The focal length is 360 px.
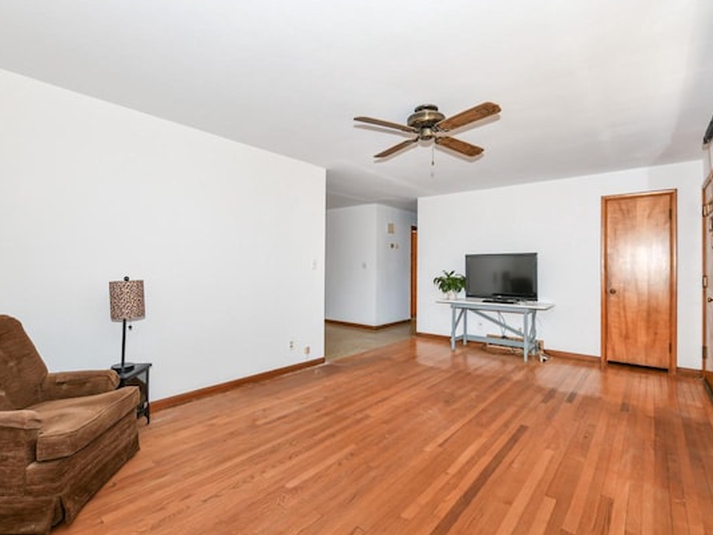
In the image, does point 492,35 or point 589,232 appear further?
point 589,232

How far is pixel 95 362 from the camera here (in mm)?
2962

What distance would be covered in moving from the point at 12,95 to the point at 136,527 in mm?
2891

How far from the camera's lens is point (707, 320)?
147 inches

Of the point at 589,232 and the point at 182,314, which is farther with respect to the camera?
the point at 589,232

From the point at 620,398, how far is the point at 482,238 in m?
2.94

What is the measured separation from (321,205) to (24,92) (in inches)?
113

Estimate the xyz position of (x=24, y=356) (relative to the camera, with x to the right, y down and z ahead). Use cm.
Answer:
(-207, 55, 237)

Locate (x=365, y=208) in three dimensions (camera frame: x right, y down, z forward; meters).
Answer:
(0.20, -1.20, 7.28)

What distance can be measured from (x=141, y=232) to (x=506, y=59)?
3119 mm

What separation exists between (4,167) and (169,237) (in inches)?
44.6

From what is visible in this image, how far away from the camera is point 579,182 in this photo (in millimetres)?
4783

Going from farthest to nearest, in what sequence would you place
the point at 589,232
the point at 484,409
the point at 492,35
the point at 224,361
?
the point at 589,232 → the point at 224,361 → the point at 484,409 → the point at 492,35

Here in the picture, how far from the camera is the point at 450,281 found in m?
5.64

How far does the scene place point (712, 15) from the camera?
171 cm

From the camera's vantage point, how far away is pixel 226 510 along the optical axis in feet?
6.29

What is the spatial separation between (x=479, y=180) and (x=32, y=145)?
187 inches

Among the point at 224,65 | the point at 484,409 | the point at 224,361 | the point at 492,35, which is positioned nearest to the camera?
the point at 492,35

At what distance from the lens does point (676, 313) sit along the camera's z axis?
4.12 metres

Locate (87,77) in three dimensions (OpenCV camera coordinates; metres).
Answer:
(-1.86, -1.32, 2.60)

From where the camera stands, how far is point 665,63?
2.12 m

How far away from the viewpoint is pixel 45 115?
2744mm
